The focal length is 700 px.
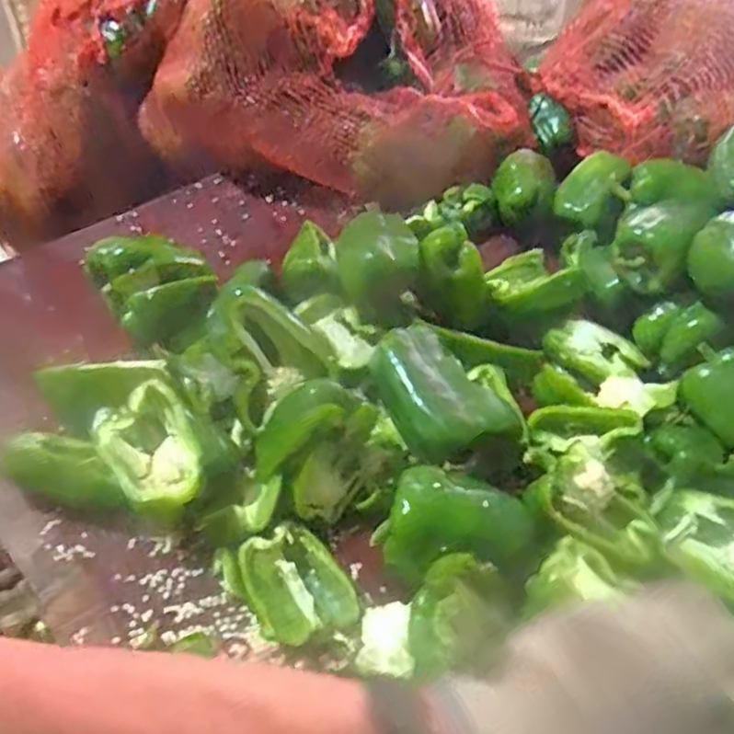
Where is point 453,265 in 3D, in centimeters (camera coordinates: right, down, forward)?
(7.5, -8.8, 60.8)

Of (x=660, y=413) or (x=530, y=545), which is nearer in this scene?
(x=530, y=545)

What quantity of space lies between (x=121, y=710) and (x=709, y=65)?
0.739m

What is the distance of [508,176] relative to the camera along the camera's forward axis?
2.404 ft

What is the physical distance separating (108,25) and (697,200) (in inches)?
25.91

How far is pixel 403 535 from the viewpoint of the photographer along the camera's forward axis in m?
0.459

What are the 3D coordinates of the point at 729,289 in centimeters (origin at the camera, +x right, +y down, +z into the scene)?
(28.5, -6.1, 55.0)

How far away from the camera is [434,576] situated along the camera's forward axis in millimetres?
431

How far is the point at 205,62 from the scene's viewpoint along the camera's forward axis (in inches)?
29.60

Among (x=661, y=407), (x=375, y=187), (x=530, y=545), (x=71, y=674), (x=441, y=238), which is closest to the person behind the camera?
(x=71, y=674)

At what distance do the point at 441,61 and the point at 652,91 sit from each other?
0.791 feet

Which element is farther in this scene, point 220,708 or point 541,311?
point 541,311

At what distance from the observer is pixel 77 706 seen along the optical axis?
9.93 inches

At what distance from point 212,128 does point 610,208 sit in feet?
1.523

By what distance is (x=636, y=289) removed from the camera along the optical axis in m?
0.616

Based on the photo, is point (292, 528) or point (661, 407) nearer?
point (292, 528)

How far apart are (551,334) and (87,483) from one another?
39.8 cm

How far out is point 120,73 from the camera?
87.6 centimetres

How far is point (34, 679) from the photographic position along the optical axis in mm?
250

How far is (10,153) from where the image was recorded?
0.834 m

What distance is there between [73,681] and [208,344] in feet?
1.015

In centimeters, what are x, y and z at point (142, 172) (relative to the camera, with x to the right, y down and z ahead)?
(-28.2, -24.4, 88.0)

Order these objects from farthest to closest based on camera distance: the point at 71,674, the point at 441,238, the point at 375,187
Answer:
1. the point at 375,187
2. the point at 441,238
3. the point at 71,674
